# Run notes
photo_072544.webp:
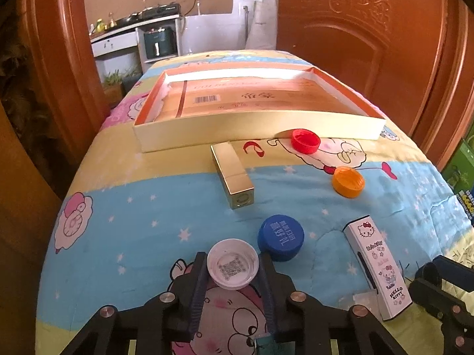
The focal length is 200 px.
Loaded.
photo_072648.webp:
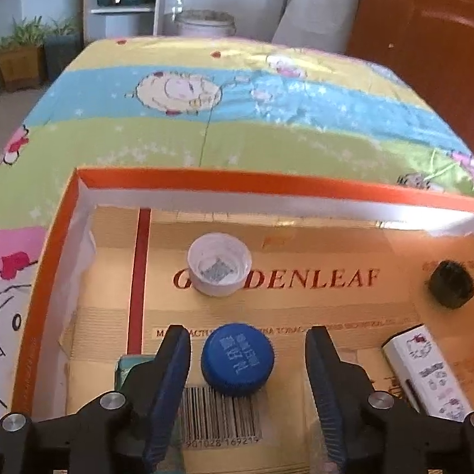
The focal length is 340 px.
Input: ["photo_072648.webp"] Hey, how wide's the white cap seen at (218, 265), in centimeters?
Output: roughly 3.1 cm
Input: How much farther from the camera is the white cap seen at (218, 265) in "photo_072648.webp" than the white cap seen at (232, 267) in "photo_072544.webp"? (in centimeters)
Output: 4.7 cm
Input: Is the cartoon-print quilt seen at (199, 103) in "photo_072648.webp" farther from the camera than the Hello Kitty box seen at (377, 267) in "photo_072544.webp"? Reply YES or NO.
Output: YES
